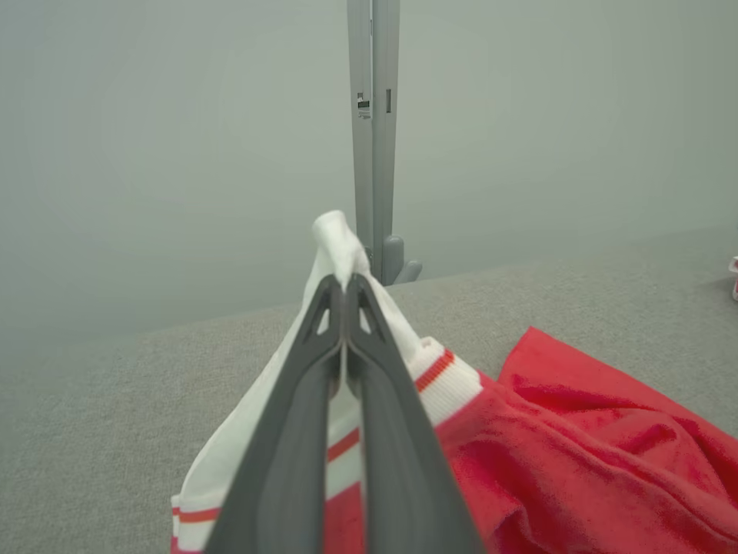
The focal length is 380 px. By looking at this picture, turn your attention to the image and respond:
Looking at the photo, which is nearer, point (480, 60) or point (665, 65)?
point (480, 60)

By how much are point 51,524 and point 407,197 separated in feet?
2.02

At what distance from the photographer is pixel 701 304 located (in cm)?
36.2

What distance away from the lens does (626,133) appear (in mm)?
740

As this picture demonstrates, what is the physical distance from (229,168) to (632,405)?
53.6cm

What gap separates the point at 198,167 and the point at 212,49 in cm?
16.0

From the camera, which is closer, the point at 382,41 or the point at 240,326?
the point at 240,326

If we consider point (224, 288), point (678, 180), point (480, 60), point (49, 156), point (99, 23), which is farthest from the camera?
point (678, 180)

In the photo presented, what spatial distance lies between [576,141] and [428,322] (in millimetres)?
580

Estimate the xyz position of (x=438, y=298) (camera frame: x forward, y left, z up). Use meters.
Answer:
(0.381, -0.068, -0.020)

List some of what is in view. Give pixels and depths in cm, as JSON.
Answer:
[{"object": "slim grey metal post", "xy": [372, 115], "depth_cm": 58.0}]

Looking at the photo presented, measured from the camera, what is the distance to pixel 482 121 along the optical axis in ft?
2.10

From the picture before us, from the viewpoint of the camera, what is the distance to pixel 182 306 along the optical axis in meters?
0.65

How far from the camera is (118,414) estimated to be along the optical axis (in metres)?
0.26

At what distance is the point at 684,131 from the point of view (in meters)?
0.78

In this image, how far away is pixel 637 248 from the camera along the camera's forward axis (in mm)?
461

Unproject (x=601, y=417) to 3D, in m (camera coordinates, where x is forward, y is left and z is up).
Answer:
(0.231, -0.135, -0.082)

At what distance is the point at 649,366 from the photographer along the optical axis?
0.30 metres
